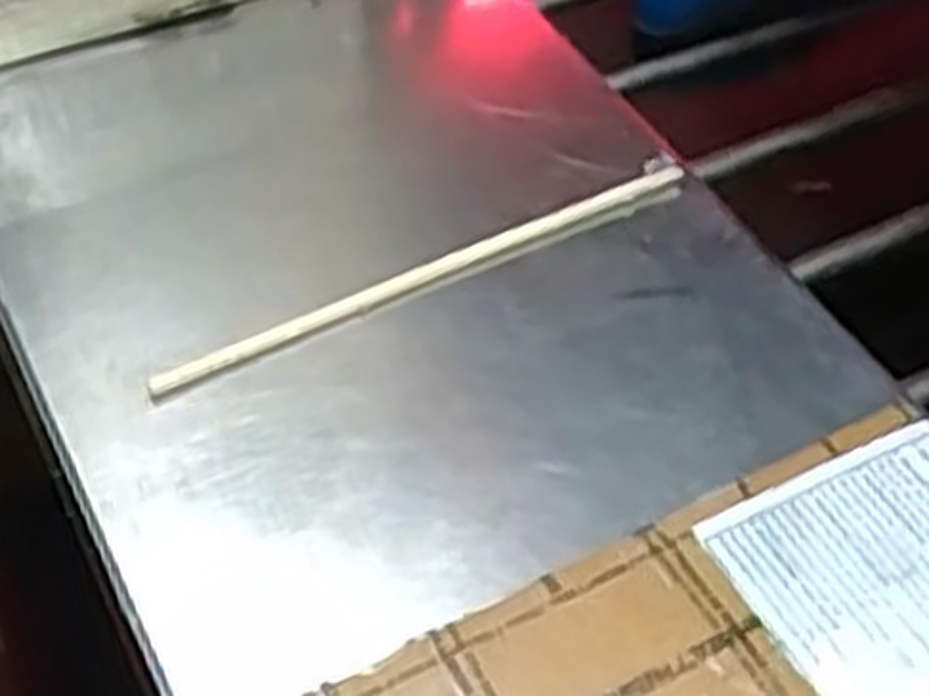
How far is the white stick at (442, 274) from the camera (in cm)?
46.5
